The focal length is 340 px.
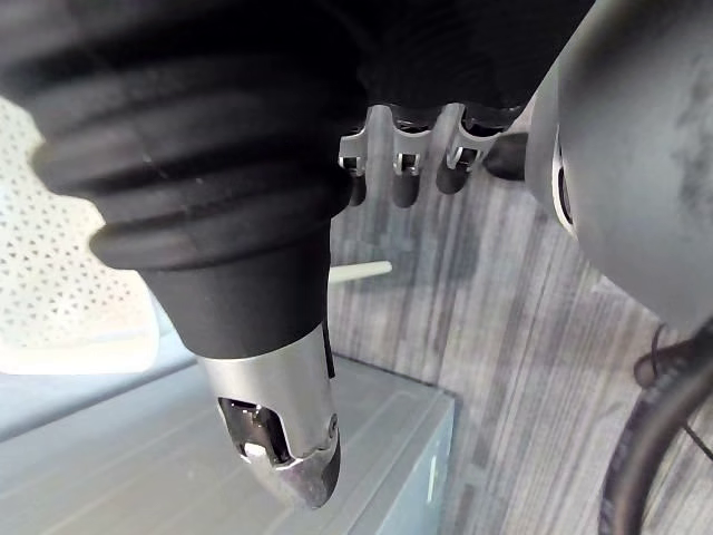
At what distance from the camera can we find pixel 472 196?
2.014 ft

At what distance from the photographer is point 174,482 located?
442 mm

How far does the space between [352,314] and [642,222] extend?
0.69m

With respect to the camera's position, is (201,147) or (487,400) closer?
(201,147)

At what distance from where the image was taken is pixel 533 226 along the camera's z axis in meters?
0.57

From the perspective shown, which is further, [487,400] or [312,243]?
[487,400]

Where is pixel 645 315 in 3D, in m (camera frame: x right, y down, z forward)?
(0.464, 0.057, 0.519)

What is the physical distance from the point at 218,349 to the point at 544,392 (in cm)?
69.1

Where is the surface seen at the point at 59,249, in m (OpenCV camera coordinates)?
(-0.306, -0.032, 0.354)

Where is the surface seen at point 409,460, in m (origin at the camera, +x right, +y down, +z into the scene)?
(0.092, 0.272, 0.503)

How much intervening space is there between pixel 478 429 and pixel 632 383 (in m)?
0.28

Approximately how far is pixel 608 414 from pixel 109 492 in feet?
2.48

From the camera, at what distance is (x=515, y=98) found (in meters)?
0.09

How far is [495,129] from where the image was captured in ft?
0.42

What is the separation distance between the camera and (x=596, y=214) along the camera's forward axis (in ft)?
0.40

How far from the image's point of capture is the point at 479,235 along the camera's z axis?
618 mm

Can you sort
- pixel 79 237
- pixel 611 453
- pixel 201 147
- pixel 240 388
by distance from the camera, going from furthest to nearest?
pixel 611 453, pixel 79 237, pixel 240 388, pixel 201 147

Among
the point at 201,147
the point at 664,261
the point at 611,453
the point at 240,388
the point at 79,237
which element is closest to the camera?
the point at 201,147

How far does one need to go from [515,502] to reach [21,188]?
0.92 metres

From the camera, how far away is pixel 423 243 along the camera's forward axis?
0.67m

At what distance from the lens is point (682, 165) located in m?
0.09

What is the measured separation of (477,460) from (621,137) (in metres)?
0.74
